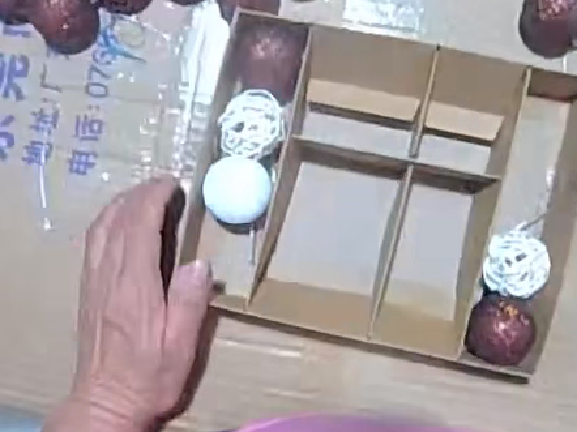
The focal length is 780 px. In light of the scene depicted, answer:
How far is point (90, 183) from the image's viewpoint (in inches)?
18.64

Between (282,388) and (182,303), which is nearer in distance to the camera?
(182,303)

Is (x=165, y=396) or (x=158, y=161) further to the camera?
(x=158, y=161)

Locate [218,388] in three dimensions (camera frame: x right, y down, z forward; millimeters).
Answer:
(-42, 103, 466)

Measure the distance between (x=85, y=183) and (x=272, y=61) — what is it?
0.137 m

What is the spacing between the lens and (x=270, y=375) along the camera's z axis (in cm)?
46.4

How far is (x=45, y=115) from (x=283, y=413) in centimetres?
23.2

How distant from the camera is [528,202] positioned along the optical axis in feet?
1.502

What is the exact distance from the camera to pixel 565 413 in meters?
0.455

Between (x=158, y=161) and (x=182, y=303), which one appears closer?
(x=182, y=303)

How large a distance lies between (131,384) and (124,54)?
198mm

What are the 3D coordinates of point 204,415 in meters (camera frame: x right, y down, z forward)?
(-0.051, 0.120, 0.467)

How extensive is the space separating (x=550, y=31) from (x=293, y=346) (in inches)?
9.42

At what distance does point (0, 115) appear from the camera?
0.478 m

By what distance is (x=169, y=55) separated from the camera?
47.6cm

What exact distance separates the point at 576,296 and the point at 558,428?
0.254ft

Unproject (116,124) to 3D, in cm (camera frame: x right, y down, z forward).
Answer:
(-10.5, -5.6, 47.6)

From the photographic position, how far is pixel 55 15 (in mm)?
463

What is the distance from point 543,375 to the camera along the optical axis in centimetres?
45.6

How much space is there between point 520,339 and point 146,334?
202 mm

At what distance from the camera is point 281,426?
17.00 inches
